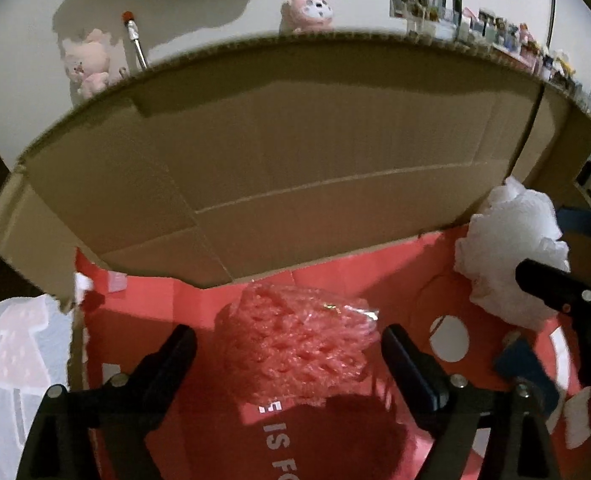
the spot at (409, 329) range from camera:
14.6 cm
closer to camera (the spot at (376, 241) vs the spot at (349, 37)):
the spot at (349, 37)
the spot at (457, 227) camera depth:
19.1 cm
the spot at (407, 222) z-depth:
18.7 cm
